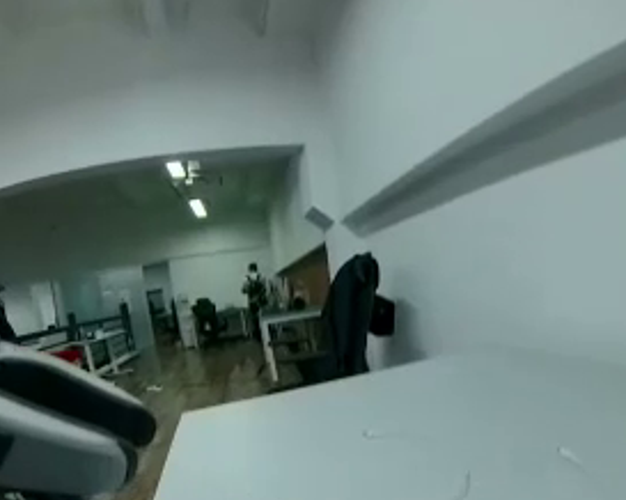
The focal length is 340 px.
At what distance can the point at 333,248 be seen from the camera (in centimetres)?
286.0

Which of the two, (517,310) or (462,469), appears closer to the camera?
(462,469)

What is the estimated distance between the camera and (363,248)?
2561mm

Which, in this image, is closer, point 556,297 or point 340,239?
point 556,297

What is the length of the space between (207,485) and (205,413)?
1.184 ft

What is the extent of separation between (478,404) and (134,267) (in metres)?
5.59

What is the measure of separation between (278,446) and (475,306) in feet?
3.61

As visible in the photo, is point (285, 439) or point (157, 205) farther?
point (157, 205)

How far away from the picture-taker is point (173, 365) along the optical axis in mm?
4832

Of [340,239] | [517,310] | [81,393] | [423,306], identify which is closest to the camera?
[81,393]

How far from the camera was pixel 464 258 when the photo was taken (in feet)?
4.62

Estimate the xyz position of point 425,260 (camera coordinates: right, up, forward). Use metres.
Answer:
(0.578, -0.039, 1.736)

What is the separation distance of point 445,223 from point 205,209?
15.306 feet

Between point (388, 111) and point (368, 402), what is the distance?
1426 mm

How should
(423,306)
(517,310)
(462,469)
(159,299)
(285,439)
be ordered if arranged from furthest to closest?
(159,299) → (423,306) → (517,310) → (285,439) → (462,469)

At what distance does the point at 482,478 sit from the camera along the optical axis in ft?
1.08

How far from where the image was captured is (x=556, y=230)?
92.5 cm

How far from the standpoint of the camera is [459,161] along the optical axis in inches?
54.77

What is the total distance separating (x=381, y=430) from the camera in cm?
53.2

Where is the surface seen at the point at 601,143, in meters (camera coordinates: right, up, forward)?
(0.748, 0.336, 0.753)

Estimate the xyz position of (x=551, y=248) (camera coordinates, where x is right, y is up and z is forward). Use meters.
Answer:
(0.741, 0.038, 0.943)

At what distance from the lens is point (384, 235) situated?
7.314ft

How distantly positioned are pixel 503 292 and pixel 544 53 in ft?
2.64
